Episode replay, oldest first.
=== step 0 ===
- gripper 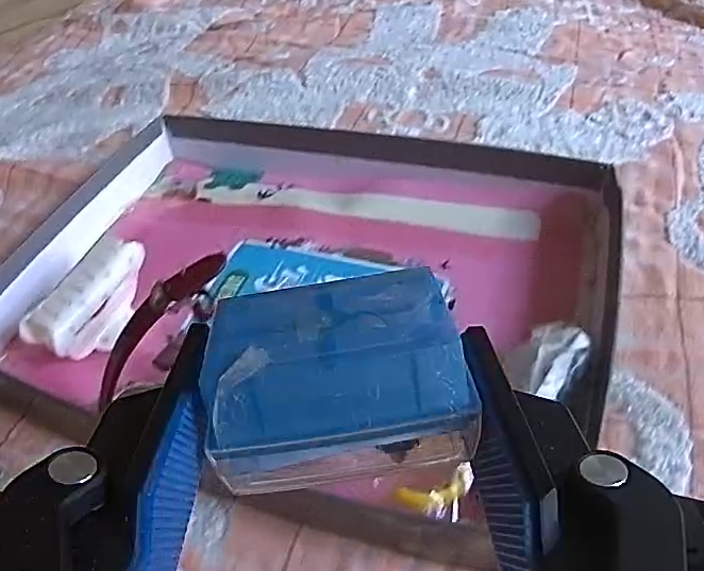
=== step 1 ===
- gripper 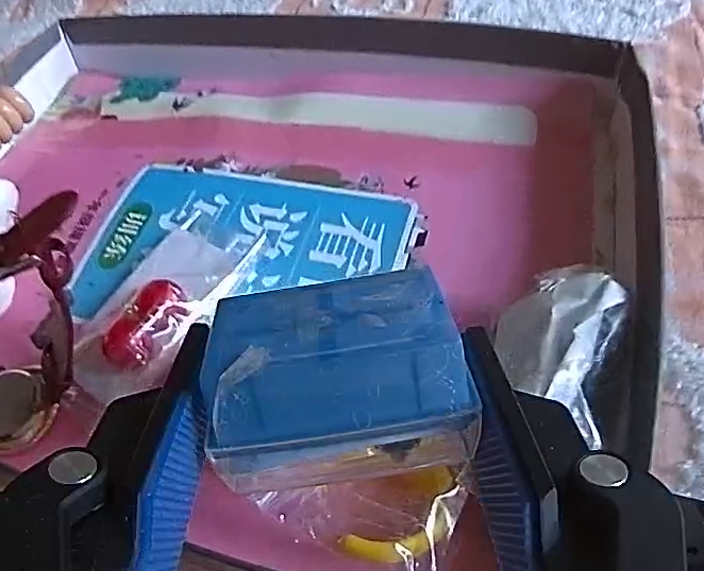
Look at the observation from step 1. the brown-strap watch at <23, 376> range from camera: 20.7 cm.
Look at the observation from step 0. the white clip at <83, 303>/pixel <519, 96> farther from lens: Pixel <519, 96>.
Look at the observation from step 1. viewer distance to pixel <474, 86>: 27.8 cm.
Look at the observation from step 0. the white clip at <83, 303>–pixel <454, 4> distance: 50.4 cm.
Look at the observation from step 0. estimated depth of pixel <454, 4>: 62.7 cm.
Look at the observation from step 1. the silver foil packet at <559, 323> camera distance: 16.9 cm.
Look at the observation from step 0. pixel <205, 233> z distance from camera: 38.7 cm.
